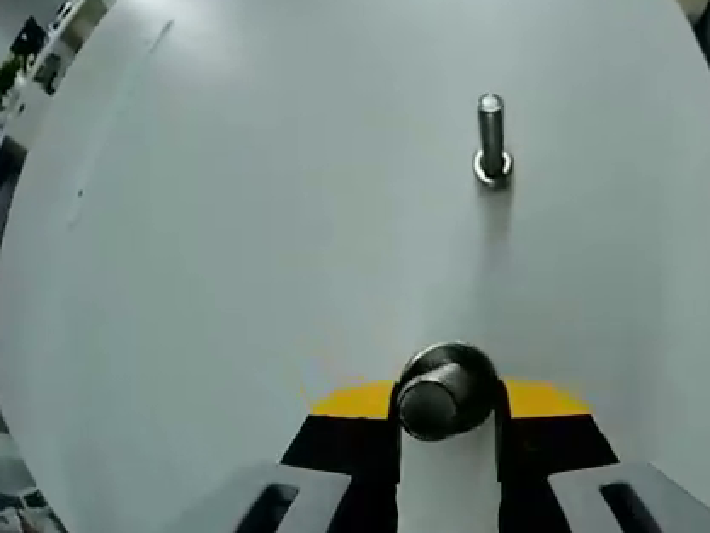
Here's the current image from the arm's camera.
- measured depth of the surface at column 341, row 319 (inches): 7.2
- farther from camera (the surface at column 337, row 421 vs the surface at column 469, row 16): surface at column 469, row 16
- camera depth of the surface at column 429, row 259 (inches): 6.7
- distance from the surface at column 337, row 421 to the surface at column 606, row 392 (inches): 4.8
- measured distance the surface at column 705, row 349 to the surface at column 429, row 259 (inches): 5.9
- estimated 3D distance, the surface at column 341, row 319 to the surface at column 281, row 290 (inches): 1.6
